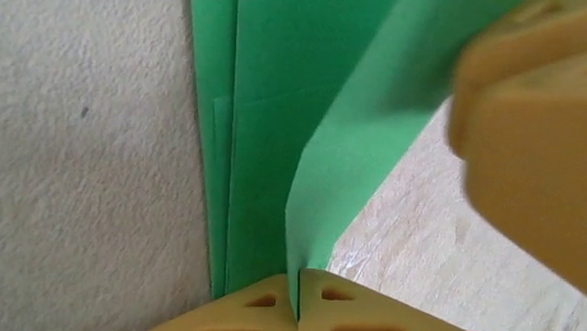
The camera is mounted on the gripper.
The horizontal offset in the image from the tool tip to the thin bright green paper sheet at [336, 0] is 0.006 m to the right.
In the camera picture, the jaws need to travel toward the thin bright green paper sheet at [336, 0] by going up.
